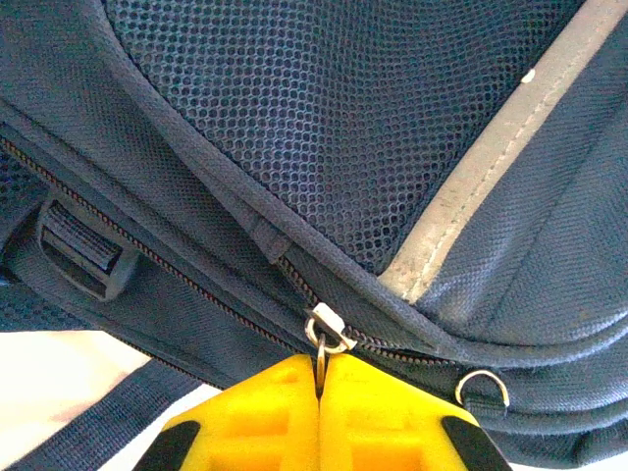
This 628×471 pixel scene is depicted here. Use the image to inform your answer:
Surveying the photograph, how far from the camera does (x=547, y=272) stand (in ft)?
0.28

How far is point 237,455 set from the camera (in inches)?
2.33

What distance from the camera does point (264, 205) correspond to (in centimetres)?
7.4

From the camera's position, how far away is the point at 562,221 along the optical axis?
0.286ft

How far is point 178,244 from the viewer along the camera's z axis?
8.6cm

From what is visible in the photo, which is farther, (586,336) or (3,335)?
(3,335)

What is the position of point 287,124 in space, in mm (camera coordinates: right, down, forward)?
(-6, -22, 80)

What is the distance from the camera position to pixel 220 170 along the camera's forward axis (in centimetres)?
7.4

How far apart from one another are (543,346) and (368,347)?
0.119 ft

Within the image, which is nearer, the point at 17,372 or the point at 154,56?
the point at 154,56

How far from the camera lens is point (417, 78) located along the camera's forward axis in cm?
8.9

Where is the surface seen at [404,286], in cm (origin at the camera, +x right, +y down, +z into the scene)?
(1.8, 1.1, 7.7)

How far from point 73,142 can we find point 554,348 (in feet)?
0.37

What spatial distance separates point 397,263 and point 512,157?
36 mm

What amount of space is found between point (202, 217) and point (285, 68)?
3.6 cm

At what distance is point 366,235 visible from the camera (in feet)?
0.26
